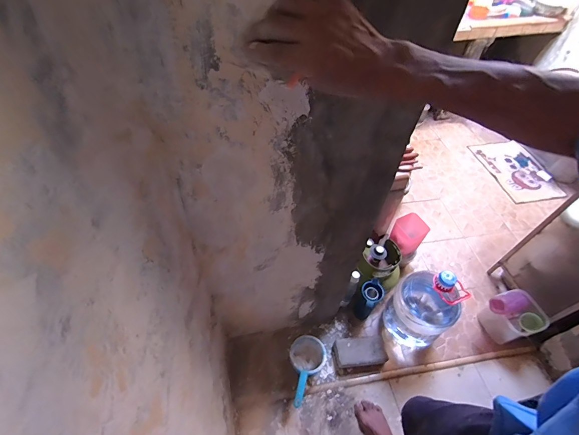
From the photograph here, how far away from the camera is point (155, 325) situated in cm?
44.3

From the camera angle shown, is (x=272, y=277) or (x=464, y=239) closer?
(x=272, y=277)

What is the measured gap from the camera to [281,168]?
0.616m

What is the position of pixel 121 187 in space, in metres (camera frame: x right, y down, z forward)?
(-0.200, -0.036, 0.366)

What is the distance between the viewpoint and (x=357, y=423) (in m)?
1.211

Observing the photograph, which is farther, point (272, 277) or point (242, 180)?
point (272, 277)

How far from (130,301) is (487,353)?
153.9cm

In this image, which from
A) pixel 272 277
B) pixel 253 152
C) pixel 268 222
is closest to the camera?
pixel 253 152

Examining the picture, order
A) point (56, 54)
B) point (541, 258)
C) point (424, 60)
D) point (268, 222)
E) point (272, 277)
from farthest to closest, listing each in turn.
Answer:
point (541, 258) → point (272, 277) → point (268, 222) → point (424, 60) → point (56, 54)

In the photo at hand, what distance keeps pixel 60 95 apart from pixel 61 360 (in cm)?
21.5

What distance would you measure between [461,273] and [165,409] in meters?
1.629

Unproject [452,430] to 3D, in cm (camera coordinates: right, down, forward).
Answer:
(33.1, 43.2, 62.2)

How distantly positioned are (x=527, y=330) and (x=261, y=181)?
135.7 centimetres

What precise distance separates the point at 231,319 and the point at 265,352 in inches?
11.75

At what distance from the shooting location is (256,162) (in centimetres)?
59.2

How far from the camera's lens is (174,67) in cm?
42.3

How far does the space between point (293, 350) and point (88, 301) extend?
3.741 feet

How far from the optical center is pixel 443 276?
3.574 feet

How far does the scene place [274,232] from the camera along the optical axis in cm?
79.0

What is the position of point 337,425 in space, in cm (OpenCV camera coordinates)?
(18.9, 82.3, 121.1)

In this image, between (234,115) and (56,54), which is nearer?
(56,54)

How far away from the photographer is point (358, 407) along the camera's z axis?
1235 millimetres

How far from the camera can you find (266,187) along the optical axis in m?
0.651
